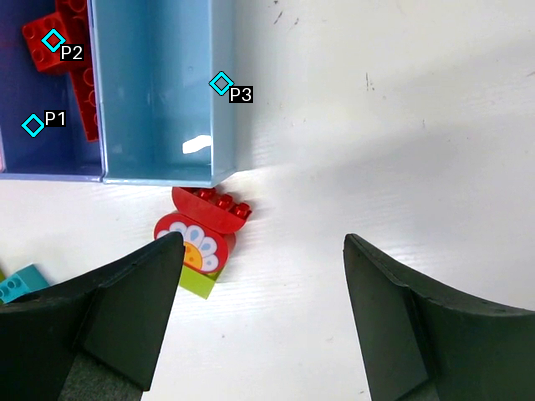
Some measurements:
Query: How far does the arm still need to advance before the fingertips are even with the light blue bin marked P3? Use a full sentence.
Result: To be level with the light blue bin marked P3, the gripper must still advance 12.2 cm.
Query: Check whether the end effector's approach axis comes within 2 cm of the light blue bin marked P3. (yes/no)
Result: no
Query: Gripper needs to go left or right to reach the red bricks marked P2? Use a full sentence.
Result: For alignment with the red bricks marked P2, the direction of travel is left.
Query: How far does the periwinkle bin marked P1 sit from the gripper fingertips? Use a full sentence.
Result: The gap from the gripper tips to the periwinkle bin marked P1 is around 21.1 cm.
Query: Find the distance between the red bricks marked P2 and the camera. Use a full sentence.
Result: The range from the camera to the red bricks marked P2 is 22.6 cm.
